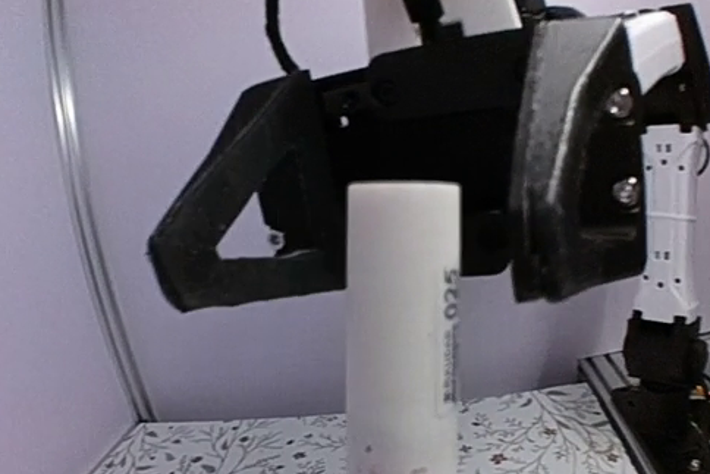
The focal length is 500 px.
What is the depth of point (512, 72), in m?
0.12
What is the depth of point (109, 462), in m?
0.61
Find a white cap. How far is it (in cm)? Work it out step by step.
Location: (401, 297)
Edges: (347, 347), (457, 348)
Apparent span = sqrt((457 - 347)^2 + (348 - 347)^2) = 110 px
Actual span: about 1.4 cm
Depth = focal length * actual span / apparent span = 500 * 1.4 / 110 = 6.4 cm
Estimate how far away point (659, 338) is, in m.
0.45
